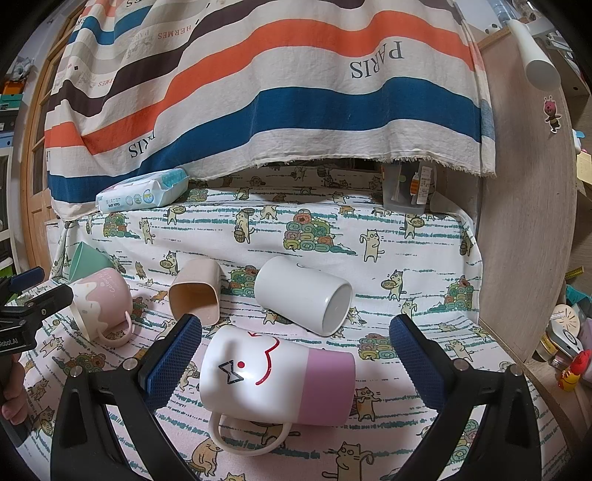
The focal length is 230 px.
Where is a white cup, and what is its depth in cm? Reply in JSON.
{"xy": [315, 299], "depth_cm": 25.5}
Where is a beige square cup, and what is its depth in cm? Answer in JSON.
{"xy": [194, 293], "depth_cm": 32.8}
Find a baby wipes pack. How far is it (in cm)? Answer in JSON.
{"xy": [157, 189], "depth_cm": 33.9}
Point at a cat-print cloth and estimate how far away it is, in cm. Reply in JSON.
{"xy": [323, 218], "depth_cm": 33.1}
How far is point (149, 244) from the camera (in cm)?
36.4
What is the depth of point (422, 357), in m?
0.07
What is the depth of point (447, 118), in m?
0.22
